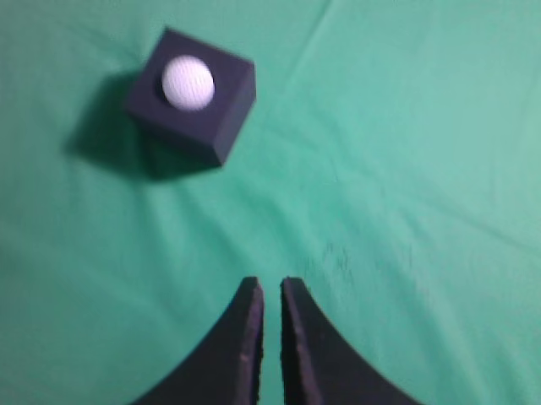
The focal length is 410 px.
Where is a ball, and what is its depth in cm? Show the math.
Position in the image: (187, 80)
Opposite edges: (188, 56), (188, 110)
Apparent size = 110 - 56 = 54 px
Actual size ~ 4.5 cm
Distance from the camera = focal length * actual size / apparent size = 410 * 4.5 / 54 = 34.2 cm
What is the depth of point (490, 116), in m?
0.422
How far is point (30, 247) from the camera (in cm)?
39.1
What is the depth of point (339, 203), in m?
0.404
